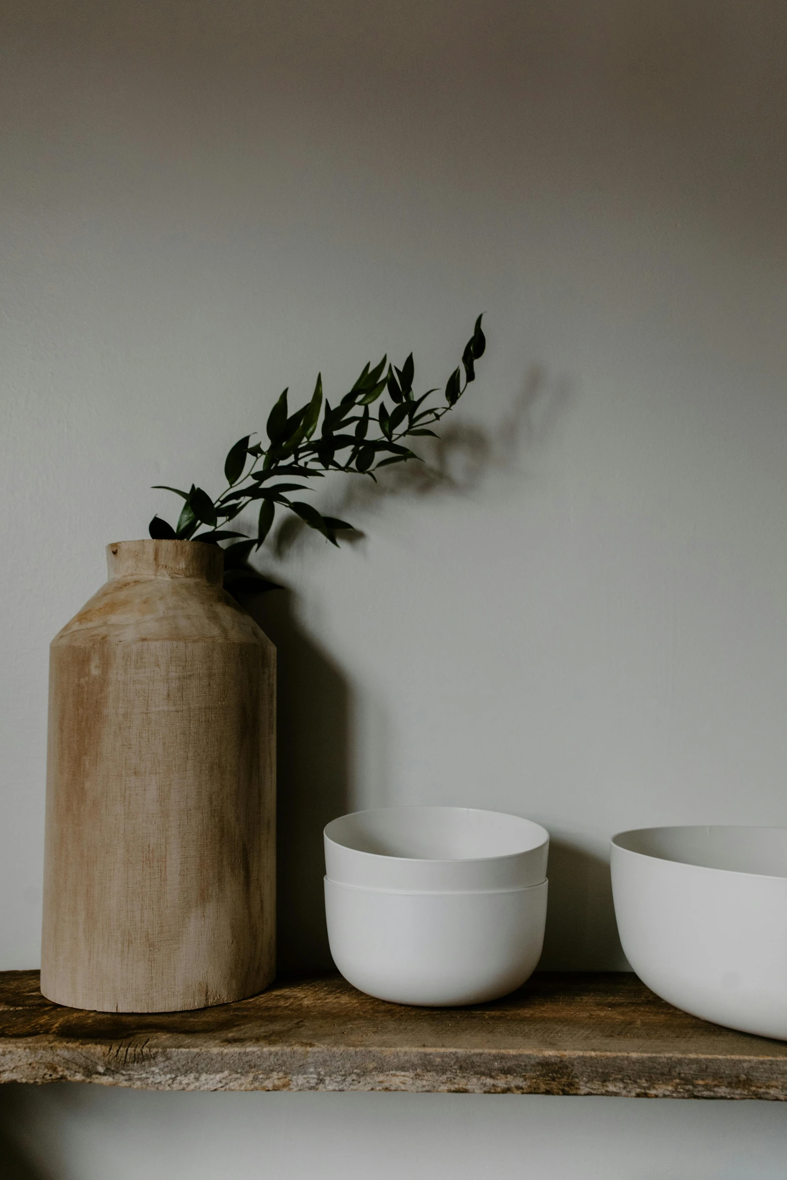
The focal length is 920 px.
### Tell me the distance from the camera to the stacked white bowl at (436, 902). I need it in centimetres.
53.9

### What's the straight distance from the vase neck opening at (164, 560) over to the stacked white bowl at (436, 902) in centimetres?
27.7

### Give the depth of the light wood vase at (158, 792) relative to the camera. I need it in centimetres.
55.6

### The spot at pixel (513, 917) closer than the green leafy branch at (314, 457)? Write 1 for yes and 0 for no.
1

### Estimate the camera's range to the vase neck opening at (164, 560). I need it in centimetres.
60.7

